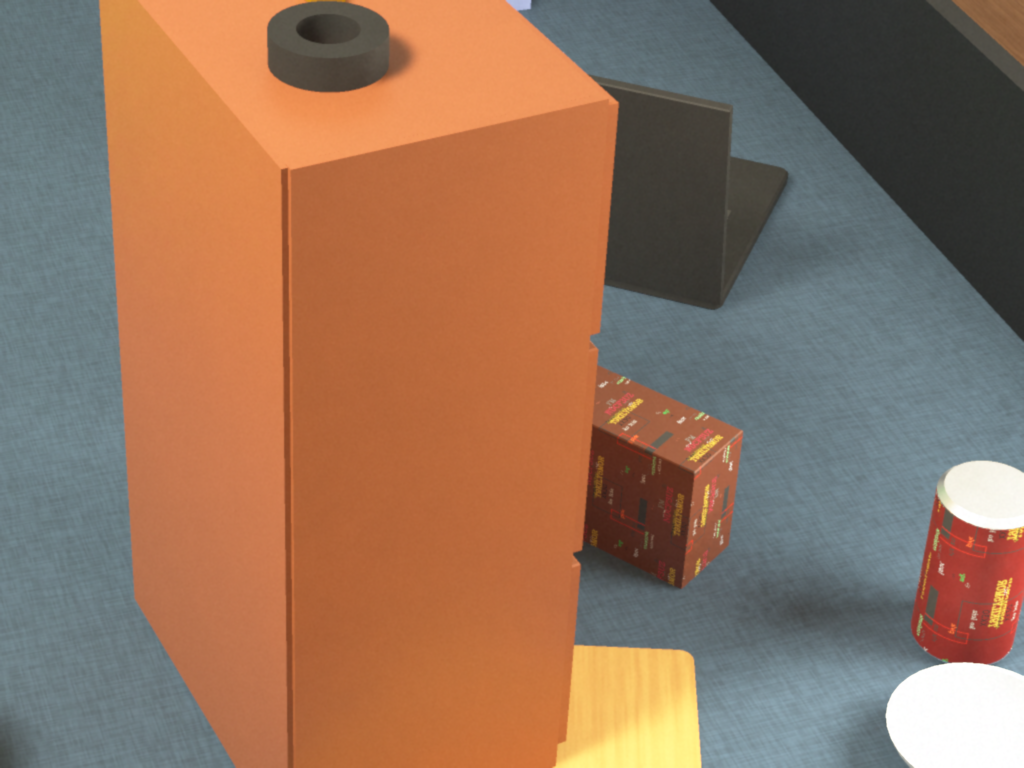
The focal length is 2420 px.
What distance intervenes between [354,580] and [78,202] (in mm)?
757

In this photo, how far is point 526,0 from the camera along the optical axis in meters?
2.250

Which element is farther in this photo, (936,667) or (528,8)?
(528,8)

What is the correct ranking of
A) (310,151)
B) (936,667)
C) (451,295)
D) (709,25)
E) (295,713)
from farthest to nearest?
(709,25), (936,667), (295,713), (451,295), (310,151)

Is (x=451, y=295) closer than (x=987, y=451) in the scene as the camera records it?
Yes

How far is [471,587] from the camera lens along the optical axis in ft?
4.356

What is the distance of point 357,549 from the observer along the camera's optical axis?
49.99 inches

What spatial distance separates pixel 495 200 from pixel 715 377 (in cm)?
63.1

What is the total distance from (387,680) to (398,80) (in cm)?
34.6

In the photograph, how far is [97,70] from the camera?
212.2cm

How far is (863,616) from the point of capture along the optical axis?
62.10 inches

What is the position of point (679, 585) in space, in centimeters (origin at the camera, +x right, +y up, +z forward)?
(11.0, -13.3, 158.9)

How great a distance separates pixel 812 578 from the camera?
5.270ft

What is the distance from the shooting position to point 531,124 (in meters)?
1.169

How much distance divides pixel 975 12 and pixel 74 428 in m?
2.485

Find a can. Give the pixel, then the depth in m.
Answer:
(972,565), 1.489 m

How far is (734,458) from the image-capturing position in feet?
5.178

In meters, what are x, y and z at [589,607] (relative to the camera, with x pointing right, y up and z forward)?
(0.050, -0.145, 1.572)
